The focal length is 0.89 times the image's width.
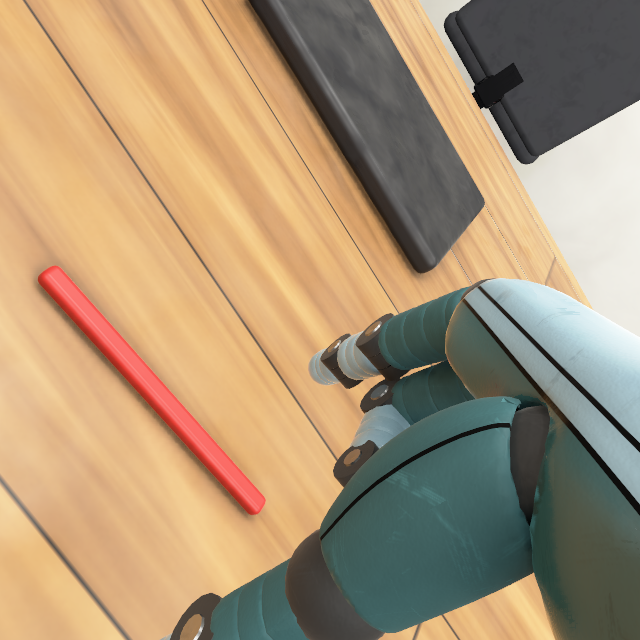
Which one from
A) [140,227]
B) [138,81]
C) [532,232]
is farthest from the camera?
[532,232]

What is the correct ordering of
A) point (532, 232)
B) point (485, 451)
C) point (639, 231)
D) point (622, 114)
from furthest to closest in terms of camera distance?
point (639, 231), point (622, 114), point (532, 232), point (485, 451)

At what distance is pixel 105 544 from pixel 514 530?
0.18 m

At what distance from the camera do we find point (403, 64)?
55.4 centimetres

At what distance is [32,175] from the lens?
248mm

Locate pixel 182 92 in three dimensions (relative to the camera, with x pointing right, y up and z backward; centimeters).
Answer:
(-8.1, 13.4, -33.8)

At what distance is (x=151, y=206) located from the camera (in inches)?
11.41

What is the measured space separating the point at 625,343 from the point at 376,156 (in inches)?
15.02

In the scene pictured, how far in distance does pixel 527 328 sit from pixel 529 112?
1.77 m

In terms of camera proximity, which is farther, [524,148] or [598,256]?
[598,256]

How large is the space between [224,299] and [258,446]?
0.257ft

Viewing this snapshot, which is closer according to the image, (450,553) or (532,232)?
(450,553)

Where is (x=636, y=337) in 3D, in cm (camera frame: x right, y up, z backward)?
(4.9, -0.3, -8.9)

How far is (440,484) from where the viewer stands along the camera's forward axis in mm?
77

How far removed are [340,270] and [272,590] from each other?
1.009 feet

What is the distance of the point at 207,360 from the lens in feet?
0.92

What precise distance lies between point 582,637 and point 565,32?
178.5cm

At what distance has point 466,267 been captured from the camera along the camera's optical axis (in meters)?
0.55

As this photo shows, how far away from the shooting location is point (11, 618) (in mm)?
185

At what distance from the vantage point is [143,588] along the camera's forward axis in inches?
8.62

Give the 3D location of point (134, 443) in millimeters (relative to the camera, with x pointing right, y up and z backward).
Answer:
(-76, -51, -237)

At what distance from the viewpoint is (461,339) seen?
10.6 cm

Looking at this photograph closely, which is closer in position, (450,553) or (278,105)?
(450,553)
